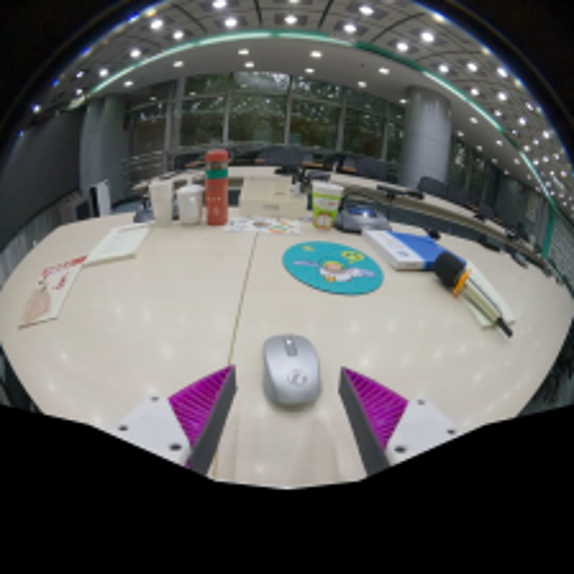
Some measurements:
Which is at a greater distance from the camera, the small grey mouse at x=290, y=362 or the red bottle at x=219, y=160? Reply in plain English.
The red bottle is farther.
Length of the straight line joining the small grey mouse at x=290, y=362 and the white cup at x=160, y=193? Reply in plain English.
roughly 61.4 cm
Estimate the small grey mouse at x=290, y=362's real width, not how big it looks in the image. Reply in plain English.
The small grey mouse at x=290, y=362: about 5.5 cm.
